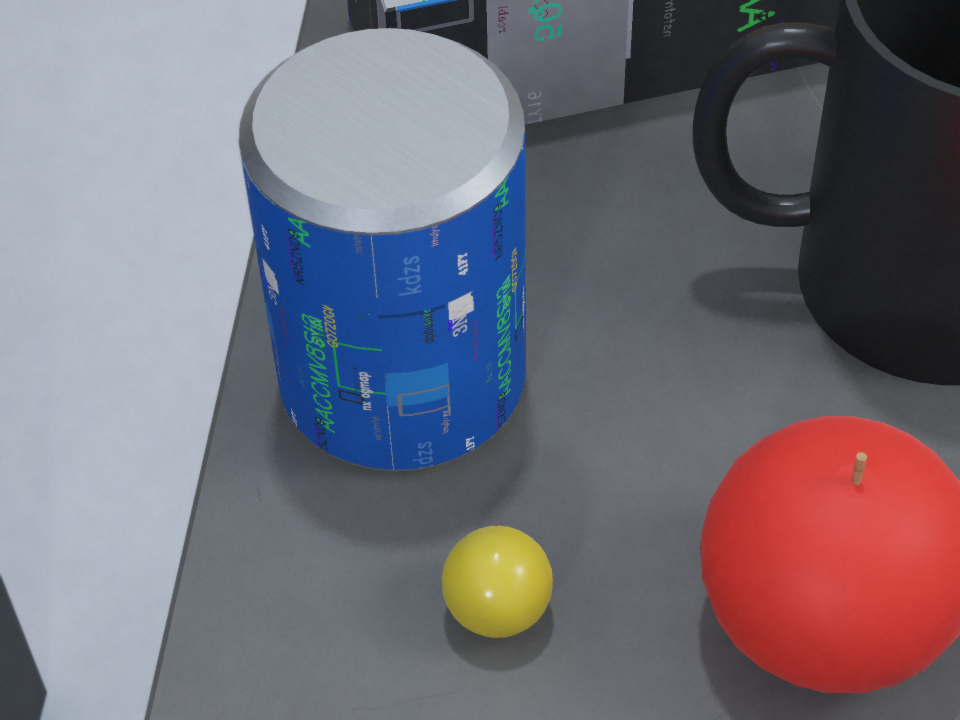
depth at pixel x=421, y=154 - 495 millimetres
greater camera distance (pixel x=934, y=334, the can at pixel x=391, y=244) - pixel x=934, y=334
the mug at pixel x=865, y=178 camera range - 540 millimetres
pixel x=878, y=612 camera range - 475 millimetres
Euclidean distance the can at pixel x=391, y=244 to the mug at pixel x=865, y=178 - 140 millimetres
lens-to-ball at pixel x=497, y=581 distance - 513 millimetres
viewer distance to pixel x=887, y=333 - 575 millimetres
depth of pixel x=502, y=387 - 559 millimetres
